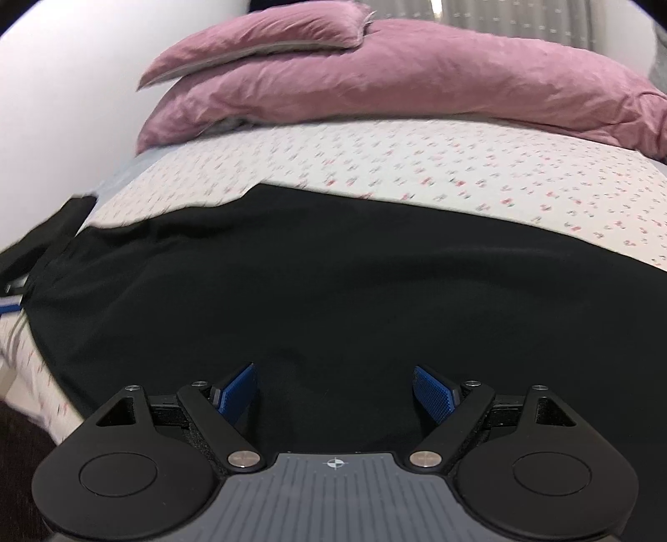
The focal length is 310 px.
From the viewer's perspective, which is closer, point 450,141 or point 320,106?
point 450,141

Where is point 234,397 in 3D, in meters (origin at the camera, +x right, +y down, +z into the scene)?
(-0.038, 0.038, 0.103)

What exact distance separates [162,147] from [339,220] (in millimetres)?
772

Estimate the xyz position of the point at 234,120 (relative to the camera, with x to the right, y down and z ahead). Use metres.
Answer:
(-0.272, -0.444, 0.680)

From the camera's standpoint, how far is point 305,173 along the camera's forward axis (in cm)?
39.6

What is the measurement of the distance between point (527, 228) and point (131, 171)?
2.778 feet

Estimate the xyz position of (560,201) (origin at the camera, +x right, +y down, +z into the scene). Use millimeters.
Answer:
(251, -102, 273)

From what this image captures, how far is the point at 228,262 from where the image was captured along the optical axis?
0.260 meters

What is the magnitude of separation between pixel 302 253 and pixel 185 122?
0.696m

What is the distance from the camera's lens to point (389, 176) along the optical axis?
35.4 centimetres

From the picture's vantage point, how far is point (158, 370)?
16.4 cm

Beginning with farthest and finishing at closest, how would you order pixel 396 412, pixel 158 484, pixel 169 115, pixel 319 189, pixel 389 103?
pixel 169 115, pixel 389 103, pixel 319 189, pixel 396 412, pixel 158 484

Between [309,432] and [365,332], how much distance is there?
7.2cm

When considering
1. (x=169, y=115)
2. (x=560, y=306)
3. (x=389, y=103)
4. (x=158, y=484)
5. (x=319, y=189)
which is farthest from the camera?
(x=169, y=115)

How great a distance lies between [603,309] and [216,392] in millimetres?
237

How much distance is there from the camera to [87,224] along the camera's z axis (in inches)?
17.78

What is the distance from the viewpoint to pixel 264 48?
0.541 metres

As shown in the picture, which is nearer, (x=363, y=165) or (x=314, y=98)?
(x=363, y=165)

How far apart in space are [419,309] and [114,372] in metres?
0.209

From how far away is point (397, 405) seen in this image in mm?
147

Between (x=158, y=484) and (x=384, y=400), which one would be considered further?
(x=384, y=400)

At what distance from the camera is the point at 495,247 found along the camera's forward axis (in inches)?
8.17

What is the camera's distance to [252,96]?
58.5cm
